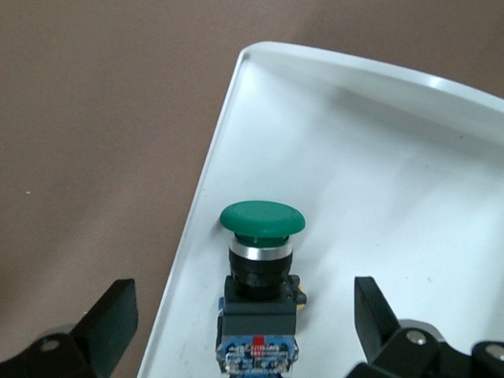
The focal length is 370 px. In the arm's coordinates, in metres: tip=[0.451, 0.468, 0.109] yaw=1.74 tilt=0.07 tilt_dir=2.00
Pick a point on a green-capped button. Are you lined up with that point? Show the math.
Green-capped button: pixel (262, 224)
Going straight down, the gripper lands at: (244, 264)
Offset right in the picture ≈ 0.009 m
Offset up in the picture ≈ 0.021 m
Picture right, in the arm's axes = (cos(yaw), sin(yaw)) = (cos(1.74), sin(1.74)) = (-0.168, 0.986)
Picture up, in the arm's axes = (-sin(yaw), cos(yaw)) = (-0.986, -0.168)
Move = offset right × picture right + offset up × picture up = 0.009 × (-0.168, 0.986) + 0.021 × (-0.986, -0.168) = (-0.022, 0.005) m
Goal = tip + move = (0.451, 0.468) + (-0.022, 0.005) = (0.429, 0.473) m
Length of the move = √((-0.022)² + 0.005²) = 0.023 m
Lined up (within 0.02 m)? 0.023 ≥ 0.02, so no
